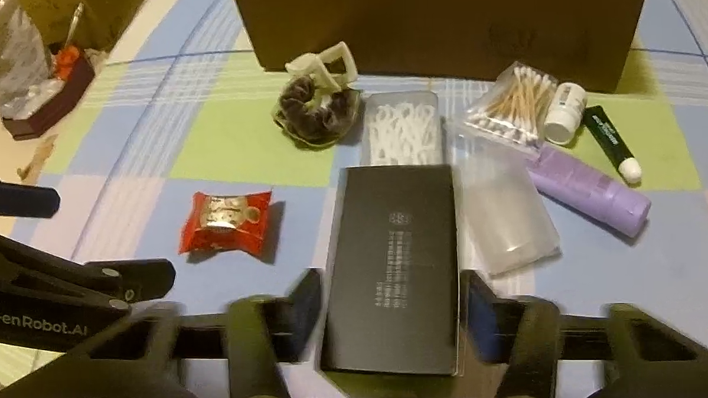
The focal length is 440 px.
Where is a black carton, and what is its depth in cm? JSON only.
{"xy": [395, 261], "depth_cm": 12.4}
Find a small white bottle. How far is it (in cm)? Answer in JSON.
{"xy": [563, 114], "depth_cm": 31.3}
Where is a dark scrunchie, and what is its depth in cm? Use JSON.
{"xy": [319, 113], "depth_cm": 33.6}
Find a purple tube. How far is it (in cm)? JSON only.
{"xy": [587, 191], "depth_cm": 27.0}
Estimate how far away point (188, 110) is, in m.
0.393
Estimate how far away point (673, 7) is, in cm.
42.5
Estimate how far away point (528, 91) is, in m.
0.332
